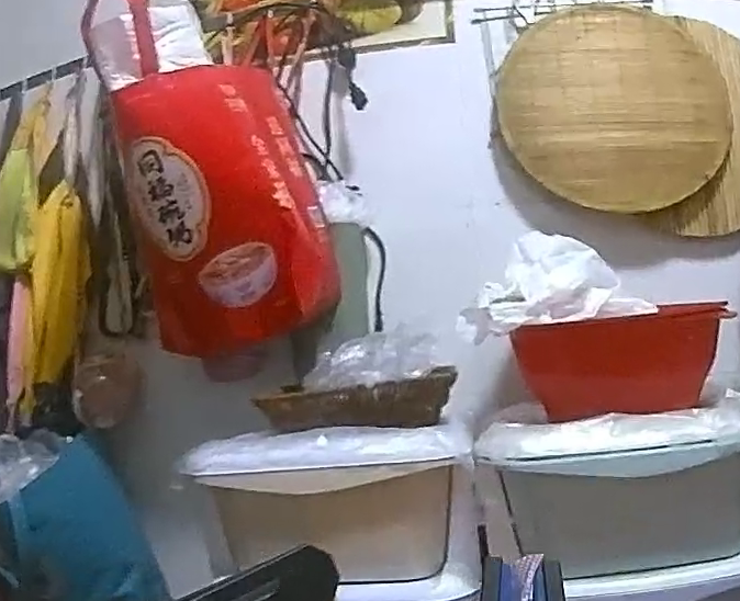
The actual distance between pixel column 320, row 560 and pixel column 226, row 523 is close to 68.1 cm.
The estimated depth of pixel column 287, row 183 from the camera is 92.9 cm.
Along the camera's viewing axis, pixel column 146, row 590 is 103.2 cm out.
Pixel column 320, row 560 sits 17.9 cm from the camera.
From where the picture was taken, pixel column 516, row 460 is about 67.7 cm away.
